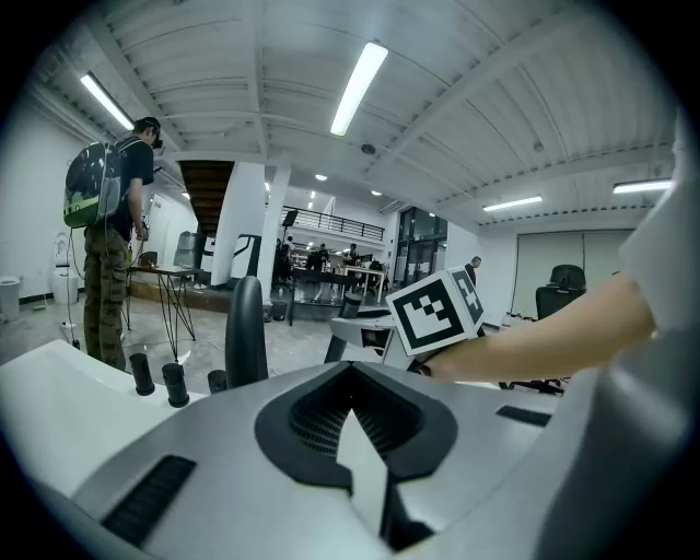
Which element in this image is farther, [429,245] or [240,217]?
[429,245]

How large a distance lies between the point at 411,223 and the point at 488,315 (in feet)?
12.405

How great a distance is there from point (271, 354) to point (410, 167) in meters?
3.455

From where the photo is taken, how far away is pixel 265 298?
2425 mm

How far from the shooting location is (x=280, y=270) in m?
3.727

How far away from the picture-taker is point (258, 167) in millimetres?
3158

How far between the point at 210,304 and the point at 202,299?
15.9 centimetres

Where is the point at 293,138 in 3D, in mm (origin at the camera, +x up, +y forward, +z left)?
(2252, 2070, 882)

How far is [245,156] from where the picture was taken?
2.168m

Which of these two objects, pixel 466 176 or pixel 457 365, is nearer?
pixel 457 365

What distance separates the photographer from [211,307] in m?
2.206

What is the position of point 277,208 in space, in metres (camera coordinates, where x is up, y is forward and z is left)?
(1.160, 2.422, 1.163)

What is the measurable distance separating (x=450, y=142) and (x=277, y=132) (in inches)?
100.63

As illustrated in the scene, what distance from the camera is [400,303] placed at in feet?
0.517

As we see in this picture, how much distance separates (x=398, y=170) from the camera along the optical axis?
260.4 centimetres

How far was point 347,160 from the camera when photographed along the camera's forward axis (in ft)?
8.439

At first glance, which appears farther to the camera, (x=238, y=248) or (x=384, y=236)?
(x=384, y=236)

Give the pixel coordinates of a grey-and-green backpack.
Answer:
[89,188]
